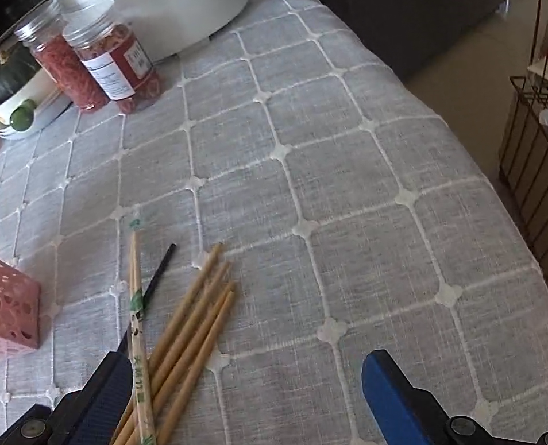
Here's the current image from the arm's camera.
the spot seen at (x=23, y=96) further than 7 in from cam
Answer yes or no. Yes.
Find the distance between the surface at (x=491, y=353) and the camera. Use inches. A rough figure will do. Just the number. 6
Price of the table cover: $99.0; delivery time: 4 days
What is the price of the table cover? The table cover costs $99.0.
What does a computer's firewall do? A firewall monitors network traffic and blocks connections that its rules don't allow.
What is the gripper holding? Nothing
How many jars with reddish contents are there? Two jars
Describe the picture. Several thin sticks, some plain tan, one dark and one patterned in green, lie on a grey checked cloth, with jars at the top left, a pink object at the left edge and black gripper fingers at the bottom.
